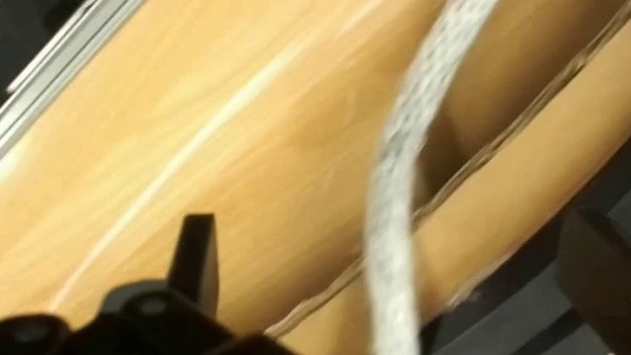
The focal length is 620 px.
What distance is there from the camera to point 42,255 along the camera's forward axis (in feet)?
1.018

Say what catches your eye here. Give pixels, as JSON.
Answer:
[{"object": "rope", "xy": [392, 248]}]

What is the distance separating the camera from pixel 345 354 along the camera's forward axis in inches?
11.40

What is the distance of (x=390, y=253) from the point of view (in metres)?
0.251

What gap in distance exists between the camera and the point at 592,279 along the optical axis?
150mm

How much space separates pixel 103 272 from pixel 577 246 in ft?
0.790

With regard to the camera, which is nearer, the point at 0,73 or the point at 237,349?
the point at 237,349

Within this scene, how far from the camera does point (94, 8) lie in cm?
29.4

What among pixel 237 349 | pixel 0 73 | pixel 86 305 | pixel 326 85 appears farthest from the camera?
pixel 0 73

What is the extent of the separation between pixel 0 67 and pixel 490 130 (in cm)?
106.1

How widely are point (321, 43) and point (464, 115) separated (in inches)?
3.05

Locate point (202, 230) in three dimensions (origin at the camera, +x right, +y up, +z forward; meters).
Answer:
(-0.027, -0.013, 0.149)

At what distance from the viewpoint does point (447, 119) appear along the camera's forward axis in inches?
11.69

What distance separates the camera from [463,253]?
269 millimetres

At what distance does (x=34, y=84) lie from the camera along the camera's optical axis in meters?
0.294

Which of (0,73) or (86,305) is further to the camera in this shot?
(0,73)

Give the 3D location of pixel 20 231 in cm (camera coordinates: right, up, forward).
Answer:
(-14.5, -2.7, 30.3)
